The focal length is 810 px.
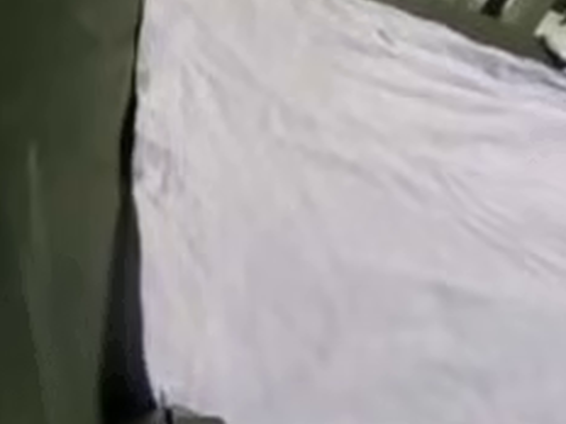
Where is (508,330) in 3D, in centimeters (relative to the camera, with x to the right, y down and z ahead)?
(9.0, 4.9, 34.7)

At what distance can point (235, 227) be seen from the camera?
0.318 metres

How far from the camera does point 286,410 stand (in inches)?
10.07

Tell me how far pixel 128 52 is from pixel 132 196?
117 millimetres

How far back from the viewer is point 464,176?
44.4 centimetres

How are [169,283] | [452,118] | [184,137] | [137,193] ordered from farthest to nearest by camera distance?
[452,118]
[184,137]
[137,193]
[169,283]

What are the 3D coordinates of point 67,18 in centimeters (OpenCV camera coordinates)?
(-11.0, -9.8, 39.7)

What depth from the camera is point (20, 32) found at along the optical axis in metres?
0.368

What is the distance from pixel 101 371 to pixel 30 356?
0.86 inches

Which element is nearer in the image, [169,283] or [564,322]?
[169,283]

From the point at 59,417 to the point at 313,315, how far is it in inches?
4.36

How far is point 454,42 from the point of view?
0.598m

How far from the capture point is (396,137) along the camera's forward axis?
0.445 metres

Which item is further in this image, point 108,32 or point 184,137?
point 108,32

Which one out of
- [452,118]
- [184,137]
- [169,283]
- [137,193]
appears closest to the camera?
[169,283]

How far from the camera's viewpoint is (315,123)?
41.8cm

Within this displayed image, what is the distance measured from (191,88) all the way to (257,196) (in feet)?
0.256

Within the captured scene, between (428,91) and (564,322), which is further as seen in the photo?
(428,91)

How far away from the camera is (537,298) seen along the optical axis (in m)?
0.376

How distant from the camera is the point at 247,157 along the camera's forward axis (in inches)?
14.35

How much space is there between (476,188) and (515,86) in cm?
18.1

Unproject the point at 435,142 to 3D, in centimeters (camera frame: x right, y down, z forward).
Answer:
(8.0, -3.7, 46.0)

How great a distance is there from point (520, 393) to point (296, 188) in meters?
0.122
